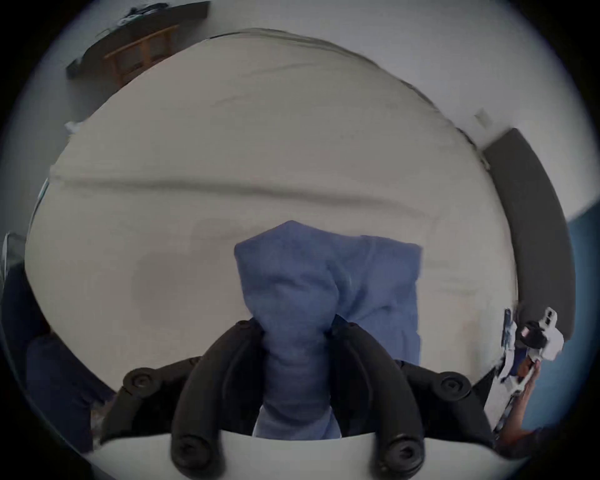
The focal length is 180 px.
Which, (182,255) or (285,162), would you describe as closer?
(182,255)

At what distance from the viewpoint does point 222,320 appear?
0.161m

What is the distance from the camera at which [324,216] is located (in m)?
0.225

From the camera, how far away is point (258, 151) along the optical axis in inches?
9.01

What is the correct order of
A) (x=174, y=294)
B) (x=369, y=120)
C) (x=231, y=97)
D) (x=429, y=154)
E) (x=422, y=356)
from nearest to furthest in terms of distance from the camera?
1. (x=174, y=294)
2. (x=422, y=356)
3. (x=231, y=97)
4. (x=369, y=120)
5. (x=429, y=154)

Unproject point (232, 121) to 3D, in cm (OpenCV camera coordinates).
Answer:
(-11.1, -19.7, 23.6)

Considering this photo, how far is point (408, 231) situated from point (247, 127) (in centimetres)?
31.4

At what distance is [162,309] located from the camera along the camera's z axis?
5.68 inches

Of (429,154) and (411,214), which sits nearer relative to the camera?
(411,214)

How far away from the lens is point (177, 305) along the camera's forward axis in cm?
15.1

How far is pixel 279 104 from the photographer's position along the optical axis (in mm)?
276

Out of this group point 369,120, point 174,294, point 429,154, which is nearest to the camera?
point 174,294

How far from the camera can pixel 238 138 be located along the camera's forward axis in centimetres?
22.7

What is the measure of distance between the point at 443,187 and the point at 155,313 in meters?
0.624

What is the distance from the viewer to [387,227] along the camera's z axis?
0.251 metres

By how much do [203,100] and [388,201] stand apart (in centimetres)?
39.2

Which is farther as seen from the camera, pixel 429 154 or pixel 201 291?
pixel 429 154

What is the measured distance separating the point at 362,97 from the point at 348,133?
0.776ft

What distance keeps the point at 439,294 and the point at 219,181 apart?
398 mm

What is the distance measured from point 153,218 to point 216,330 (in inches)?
5.87

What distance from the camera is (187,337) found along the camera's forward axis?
14.4 centimetres

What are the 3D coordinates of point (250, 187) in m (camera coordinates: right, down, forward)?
(-0.062, -0.066, 0.209)

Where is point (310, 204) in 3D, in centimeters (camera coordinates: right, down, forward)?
(1.3, -4.7, 22.5)
